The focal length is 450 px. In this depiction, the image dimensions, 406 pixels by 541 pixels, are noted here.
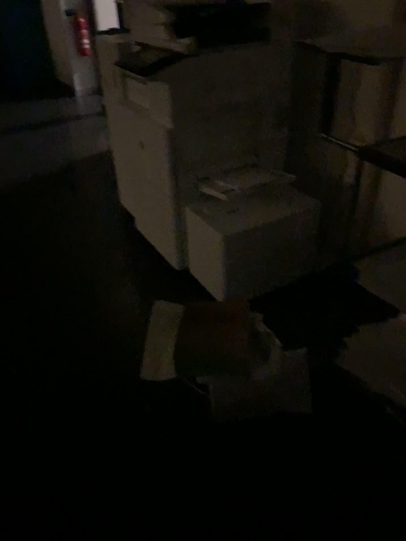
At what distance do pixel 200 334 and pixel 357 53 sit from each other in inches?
49.6

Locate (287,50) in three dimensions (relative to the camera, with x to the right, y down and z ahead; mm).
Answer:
(391, -979, 2064)

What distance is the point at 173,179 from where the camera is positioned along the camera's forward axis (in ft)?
6.74

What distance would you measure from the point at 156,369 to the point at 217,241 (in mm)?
676

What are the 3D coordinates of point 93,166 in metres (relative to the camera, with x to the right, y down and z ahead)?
(-0.87, -0.78, 3.61)

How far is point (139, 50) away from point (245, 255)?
1.12 metres

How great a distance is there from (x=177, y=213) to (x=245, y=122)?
506mm

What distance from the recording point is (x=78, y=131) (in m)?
4.47

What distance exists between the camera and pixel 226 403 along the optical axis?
1502mm

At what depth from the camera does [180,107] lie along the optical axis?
1.90 metres

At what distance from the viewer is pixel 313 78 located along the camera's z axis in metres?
2.07

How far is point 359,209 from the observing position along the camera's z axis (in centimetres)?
214

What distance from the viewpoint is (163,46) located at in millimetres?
1909

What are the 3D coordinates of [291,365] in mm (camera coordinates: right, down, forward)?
(337, 379, 1695)

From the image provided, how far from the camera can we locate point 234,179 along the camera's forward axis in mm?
2033

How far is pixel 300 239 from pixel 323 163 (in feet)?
1.39

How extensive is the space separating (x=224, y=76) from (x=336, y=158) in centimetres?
66

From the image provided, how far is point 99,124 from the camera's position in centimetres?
456
